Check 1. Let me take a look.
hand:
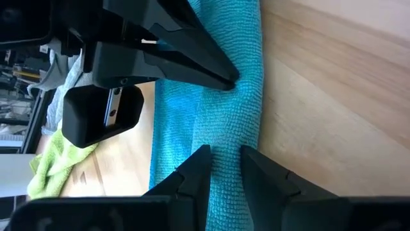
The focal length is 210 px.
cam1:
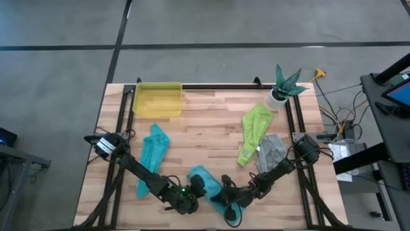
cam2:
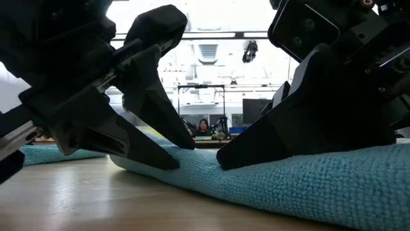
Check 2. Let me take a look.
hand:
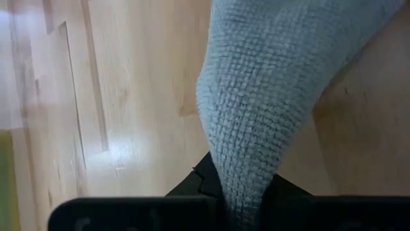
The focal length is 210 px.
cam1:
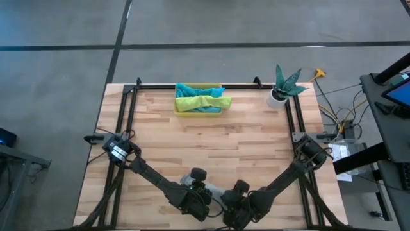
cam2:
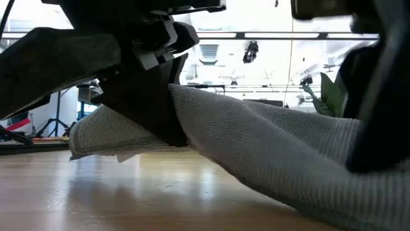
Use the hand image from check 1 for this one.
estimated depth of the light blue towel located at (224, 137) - 10.4 cm
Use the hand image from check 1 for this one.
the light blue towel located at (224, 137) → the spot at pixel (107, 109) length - 10.7 cm
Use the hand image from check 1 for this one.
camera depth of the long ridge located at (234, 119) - 10.4 cm
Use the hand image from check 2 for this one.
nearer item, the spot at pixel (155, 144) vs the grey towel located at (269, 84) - The grey towel located at (269, 84)
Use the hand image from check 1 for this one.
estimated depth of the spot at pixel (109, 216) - 3.5 cm
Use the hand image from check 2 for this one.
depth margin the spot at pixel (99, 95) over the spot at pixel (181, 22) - 5.3 cm
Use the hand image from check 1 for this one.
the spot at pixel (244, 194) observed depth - 9.7 cm
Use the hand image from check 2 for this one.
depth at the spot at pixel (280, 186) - 6.4 cm
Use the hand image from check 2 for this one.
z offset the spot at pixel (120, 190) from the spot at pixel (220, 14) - 12.3 cm
